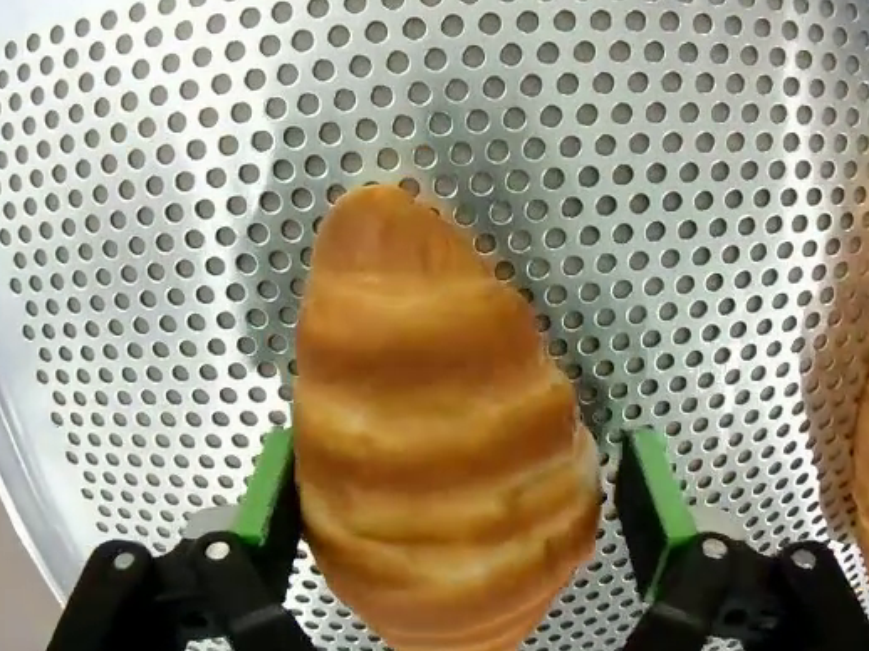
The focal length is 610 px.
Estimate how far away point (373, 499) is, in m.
0.109
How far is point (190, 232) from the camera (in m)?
0.135
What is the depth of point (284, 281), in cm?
13.9
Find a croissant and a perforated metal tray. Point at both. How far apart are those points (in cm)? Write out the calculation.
Croissant: at (448, 467), depth ≈ 10.8 cm
Perforated metal tray: at (683, 84), depth ≈ 12.8 cm
Offset in the image plane ≈ 9.5 cm
Depth offset = 12.8 - 10.8 = 2.0 cm
Total distance = sqrt(offset in the image plane^2 + depth offset^2) = sqrt(9.5^2 + 2.0^2) = 9.7 cm
